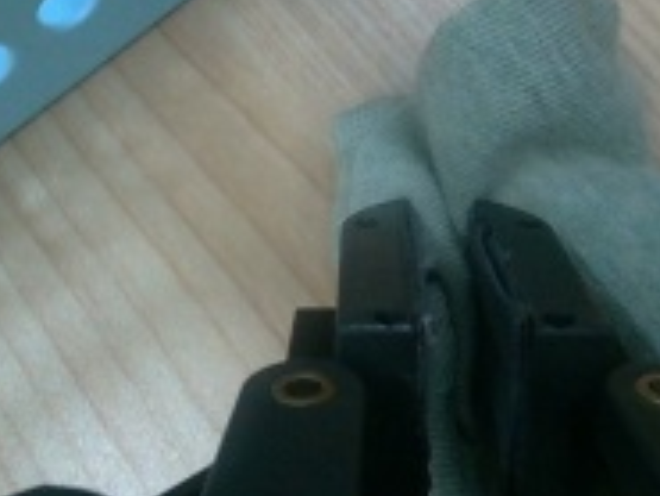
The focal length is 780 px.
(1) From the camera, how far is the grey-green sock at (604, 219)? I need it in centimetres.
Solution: 8.1 cm or so.
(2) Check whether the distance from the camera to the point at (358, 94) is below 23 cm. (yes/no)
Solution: yes
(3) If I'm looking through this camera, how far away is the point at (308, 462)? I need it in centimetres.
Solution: Around 6.1 cm.
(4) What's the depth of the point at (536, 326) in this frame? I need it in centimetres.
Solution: Somewhere near 7.2 cm.
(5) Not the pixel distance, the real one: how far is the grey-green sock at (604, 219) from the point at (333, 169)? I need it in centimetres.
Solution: ~5.6 cm
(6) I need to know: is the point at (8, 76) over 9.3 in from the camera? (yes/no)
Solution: no
